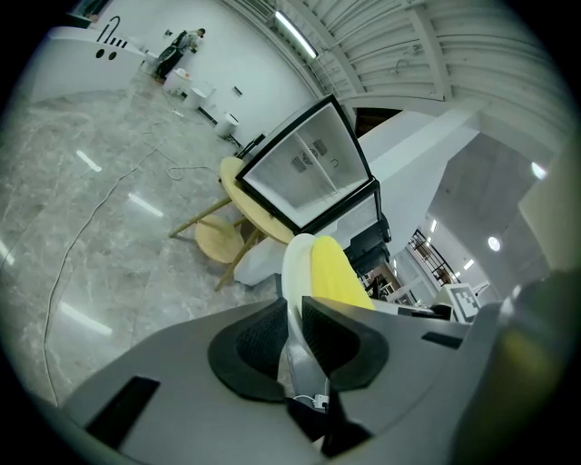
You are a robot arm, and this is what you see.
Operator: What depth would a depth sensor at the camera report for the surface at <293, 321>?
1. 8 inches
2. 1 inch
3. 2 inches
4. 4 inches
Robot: 4.
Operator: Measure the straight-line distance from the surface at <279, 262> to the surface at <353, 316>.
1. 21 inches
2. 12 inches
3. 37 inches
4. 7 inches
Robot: 3.
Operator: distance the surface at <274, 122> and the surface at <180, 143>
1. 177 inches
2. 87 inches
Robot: 2.
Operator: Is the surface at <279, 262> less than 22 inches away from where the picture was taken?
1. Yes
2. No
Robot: 2.
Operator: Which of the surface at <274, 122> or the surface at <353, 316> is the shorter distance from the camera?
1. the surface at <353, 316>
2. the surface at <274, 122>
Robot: 1.
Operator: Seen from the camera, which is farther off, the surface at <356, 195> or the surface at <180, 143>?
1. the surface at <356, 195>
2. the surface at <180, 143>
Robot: 2.
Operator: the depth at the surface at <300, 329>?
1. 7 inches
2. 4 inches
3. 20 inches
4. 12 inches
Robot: 2.
